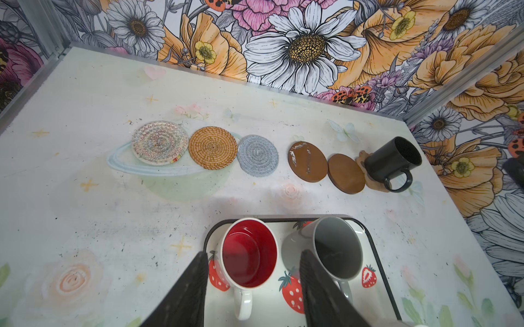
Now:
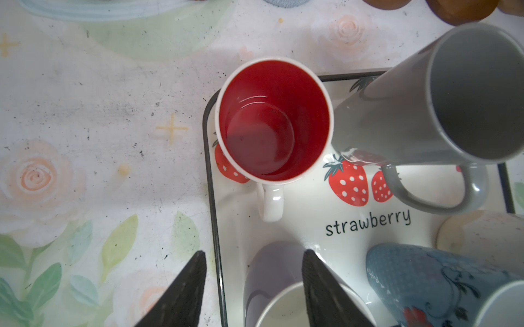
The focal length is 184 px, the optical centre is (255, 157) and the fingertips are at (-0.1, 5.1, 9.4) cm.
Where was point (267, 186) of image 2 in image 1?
[243, 291]
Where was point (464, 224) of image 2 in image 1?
out of view
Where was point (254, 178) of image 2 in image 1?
[237, 286]
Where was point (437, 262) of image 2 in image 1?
out of view
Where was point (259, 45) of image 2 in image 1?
[242, 196]
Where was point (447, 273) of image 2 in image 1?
out of view
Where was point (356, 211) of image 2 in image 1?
[301, 318]
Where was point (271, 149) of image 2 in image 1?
[245, 266]
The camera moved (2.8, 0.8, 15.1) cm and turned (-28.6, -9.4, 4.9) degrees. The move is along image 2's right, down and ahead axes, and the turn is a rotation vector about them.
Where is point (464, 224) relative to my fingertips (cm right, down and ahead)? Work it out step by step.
Same point in image 1: out of view, so can't triangulate
Estimated depth: about 20.5 cm
Right of the camera: about 23.3 cm
Down from the camera: about 7.0 cm
From the fingertips = (right, down, depth) - fingertips = (23.3, 7.0, 20.5) - (-0.1, 5.1, 9.4) = (23.4, 1.9, 11.1) cm
Would the fingertips close on that exact spot? no
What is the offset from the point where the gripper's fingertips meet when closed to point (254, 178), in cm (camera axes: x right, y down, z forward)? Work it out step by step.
Same point in image 1: (237, 286)
Lens distortion: small
Corrected for the turn = (237, 286) rotated by (28.6, 9.4, -4.9) degrees = (274, 177)
Parallax in x = 274 - 254 = 20 px
Pixels from centre = 274 - 255 = 19 px
Depth = (focal length * move right - pixels from centre * move ahead) / parallax = (184 * 2.8 - 19 * 15.1) / 20 = (515.2 - 286.9) / 20 = 228.3 / 20 = 11.4 cm
Right of the camera = (x - centre x) * depth / focal length = (254 - 255) * 11.4 / 184 = -0.1 cm
Down from the camera = (y - centre y) * depth / focal length = (178 - 157) * 11.4 / 184 = 1.3 cm
From the fingertips = (right, down, depth) - fingertips = (-0.1, 1.3, 11.4) - (-0.1, 5.1, 9.4) = (0.0, -3.8, 2.0) cm
Would the fingertips close on that exact spot? no
